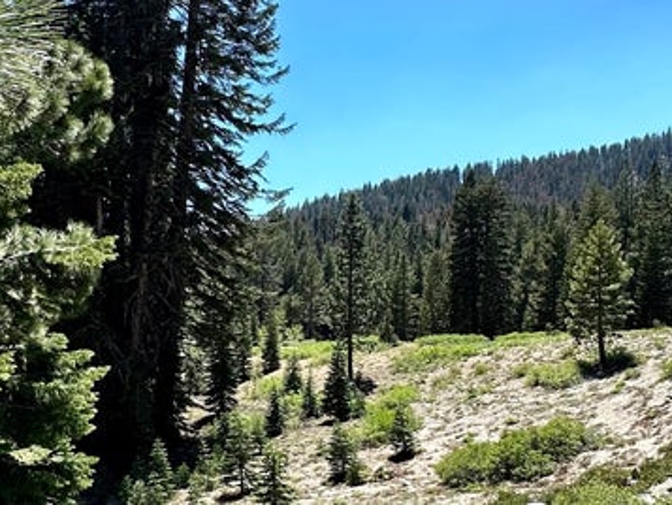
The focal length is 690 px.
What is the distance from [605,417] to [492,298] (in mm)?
39965

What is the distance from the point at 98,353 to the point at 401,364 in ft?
68.6

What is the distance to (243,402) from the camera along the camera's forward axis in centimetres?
3321

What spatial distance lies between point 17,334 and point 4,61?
15.1ft

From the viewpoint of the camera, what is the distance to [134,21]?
1663cm

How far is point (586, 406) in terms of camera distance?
57.7 feet

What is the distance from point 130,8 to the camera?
16872 mm

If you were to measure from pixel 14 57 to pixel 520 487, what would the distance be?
11.9 meters

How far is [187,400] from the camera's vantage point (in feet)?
64.1

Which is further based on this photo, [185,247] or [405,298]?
[405,298]

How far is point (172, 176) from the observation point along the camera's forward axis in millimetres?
17588

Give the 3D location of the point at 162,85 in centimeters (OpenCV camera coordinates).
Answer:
(-446, -428, 1756)

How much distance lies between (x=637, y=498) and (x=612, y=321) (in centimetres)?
1451

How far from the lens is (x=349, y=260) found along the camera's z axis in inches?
1595

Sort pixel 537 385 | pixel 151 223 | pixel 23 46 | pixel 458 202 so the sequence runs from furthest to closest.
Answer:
pixel 458 202 → pixel 537 385 → pixel 151 223 → pixel 23 46

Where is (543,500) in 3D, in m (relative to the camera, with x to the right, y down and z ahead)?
(3.24, 3.88, 10.93)

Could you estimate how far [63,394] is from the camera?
673cm

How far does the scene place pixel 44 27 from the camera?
8.59 feet

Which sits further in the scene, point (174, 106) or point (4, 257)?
point (174, 106)

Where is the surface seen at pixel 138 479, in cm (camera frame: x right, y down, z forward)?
(-432, 495, 1489)

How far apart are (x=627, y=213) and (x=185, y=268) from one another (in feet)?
194

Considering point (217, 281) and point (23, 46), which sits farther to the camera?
point (217, 281)

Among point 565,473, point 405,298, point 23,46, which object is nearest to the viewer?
point 23,46
